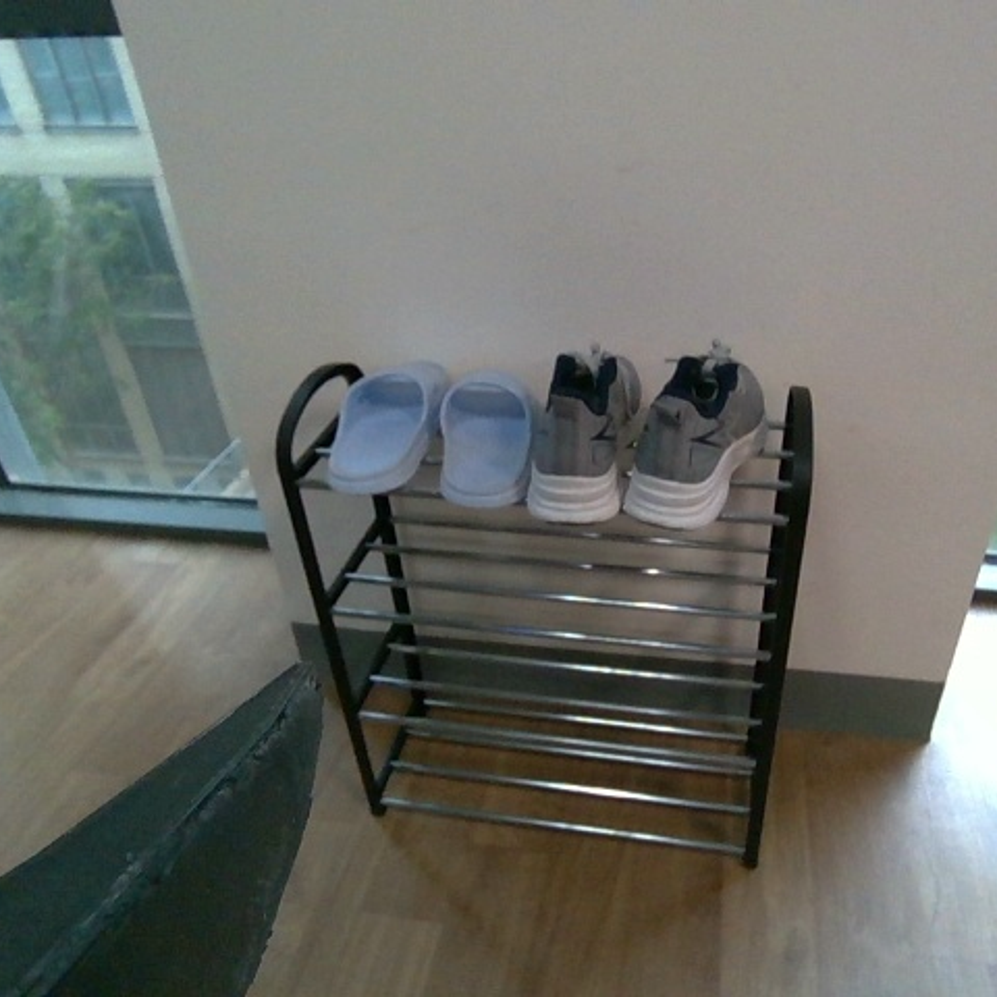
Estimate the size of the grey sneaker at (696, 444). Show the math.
Actual span ≈ 15.3 cm
Opposite edges: (650, 521), (743, 366)
Span in the image = √((743 − 650)² + (521 − 366)²) = 181 px
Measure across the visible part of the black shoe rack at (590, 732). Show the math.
Actual span ≈ 50.2 cm
Opposite edges: (314, 602), (789, 627)
Span in the image = √((789 − 314)² + (627 − 602)²) = 476 px
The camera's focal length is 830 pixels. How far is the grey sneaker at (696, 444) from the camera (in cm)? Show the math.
Depth = focal length × actual span / span in the image = 830 × 15.3 / 181 = 70.2 cm
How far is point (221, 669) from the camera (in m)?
1.307
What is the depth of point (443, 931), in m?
0.887
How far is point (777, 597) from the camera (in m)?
0.740
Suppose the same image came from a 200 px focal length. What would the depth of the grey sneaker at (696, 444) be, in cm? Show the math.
Depth = focal length × actual span / span in the image = 200 × 15.3 / 181 = 16.9 cm
